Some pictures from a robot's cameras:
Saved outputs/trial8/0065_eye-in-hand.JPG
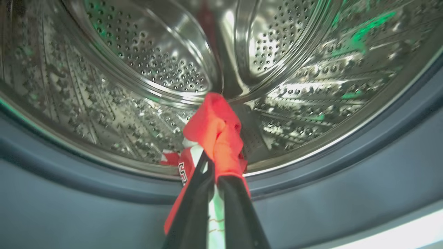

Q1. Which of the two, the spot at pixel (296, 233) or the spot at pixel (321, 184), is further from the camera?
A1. Looking at the spot at pixel (296, 233) and the spot at pixel (321, 184), the one further back is the spot at pixel (321, 184).

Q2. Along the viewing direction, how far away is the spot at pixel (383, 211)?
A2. The spot at pixel (383, 211) sits 14.2 cm from the camera.

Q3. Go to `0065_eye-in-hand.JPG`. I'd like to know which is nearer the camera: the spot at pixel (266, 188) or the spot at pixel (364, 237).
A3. Comparing how far the spot at pixel (266, 188) and the spot at pixel (364, 237) are from the camera, the nearer is the spot at pixel (364, 237).

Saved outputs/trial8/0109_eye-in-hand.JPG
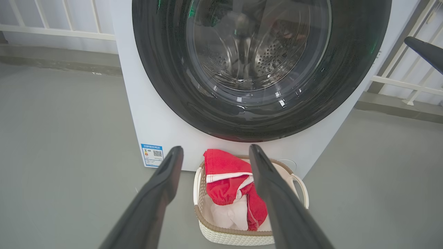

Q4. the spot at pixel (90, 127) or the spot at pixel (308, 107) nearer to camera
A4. From the camera's viewpoint, the closer of the spot at pixel (90, 127) and the spot at pixel (308, 107) is the spot at pixel (308, 107).

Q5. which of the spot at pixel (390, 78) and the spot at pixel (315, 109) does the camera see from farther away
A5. Between the spot at pixel (390, 78) and the spot at pixel (315, 109), the object deeper in the scene is the spot at pixel (390, 78).

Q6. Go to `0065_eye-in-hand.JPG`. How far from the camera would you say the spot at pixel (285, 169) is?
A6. In camera coordinates, the spot at pixel (285, 169) has a depth of 21.7 cm.

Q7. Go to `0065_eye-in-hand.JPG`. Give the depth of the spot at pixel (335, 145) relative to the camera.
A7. Seen from the camera, the spot at pixel (335, 145) lies at a depth of 20.3 cm.

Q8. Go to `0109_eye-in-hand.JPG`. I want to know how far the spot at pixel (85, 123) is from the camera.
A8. The picture puts the spot at pixel (85, 123) at a depth of 65.7 cm.

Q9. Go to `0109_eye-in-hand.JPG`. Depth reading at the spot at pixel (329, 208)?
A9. The spot at pixel (329, 208) sits 65.8 cm from the camera.

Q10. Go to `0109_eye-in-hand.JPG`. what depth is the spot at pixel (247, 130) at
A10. The spot at pixel (247, 130) sits 46.8 cm from the camera.

